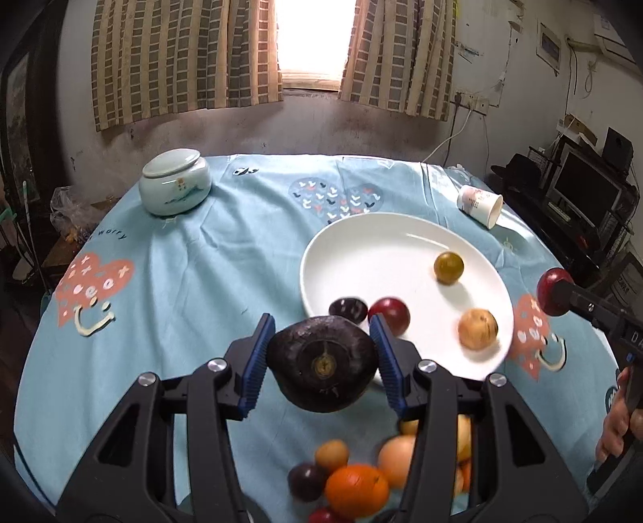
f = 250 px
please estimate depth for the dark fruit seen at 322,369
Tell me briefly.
It's about 9 cm away.
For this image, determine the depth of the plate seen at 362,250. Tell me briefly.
Roughly 32 cm.
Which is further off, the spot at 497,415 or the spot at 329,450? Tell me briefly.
My answer is the spot at 329,450.
